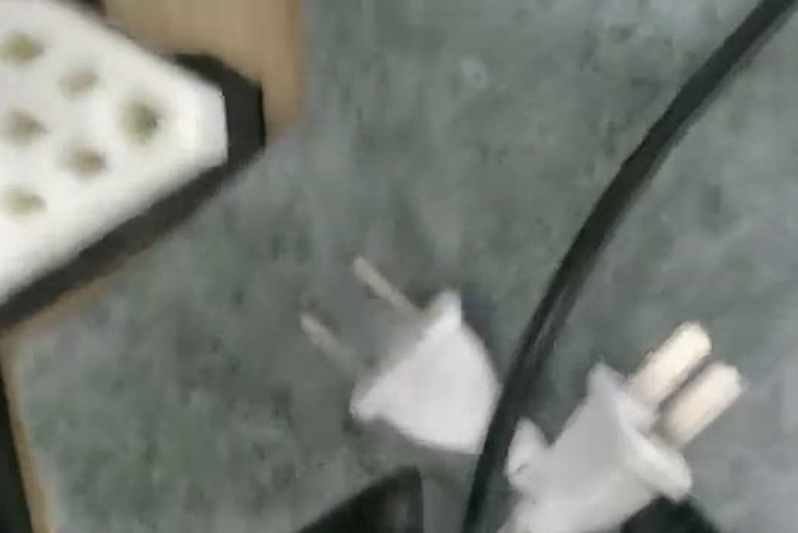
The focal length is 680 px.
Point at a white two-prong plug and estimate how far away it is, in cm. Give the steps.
Pixel: (615, 459)
Opposite edges: (521, 495), (738, 377)
Size in the image = √((738 - 521)² + (495 - 377)²) = 247 px
Actual size ≈ 4.8 cm
Depth = focal length × actual size / size in the image = 680 × 4.8 / 247 = 13.2 cm
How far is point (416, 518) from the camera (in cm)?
11.9
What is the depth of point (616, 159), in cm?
11.6
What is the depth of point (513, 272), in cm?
12.3
